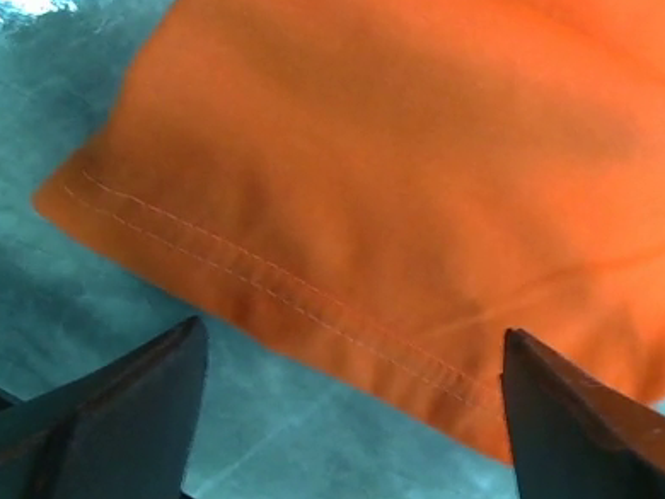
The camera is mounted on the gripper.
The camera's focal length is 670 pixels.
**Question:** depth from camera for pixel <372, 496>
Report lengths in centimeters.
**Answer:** 18.8 cm.

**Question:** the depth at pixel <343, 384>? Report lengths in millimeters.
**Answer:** 169 mm.

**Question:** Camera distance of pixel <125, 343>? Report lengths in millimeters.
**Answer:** 153 mm.

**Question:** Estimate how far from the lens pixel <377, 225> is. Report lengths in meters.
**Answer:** 0.150 m.

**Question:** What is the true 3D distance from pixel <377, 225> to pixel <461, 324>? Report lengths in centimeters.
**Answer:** 3.7 cm.

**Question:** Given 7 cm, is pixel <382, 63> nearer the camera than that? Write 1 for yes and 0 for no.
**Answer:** 0

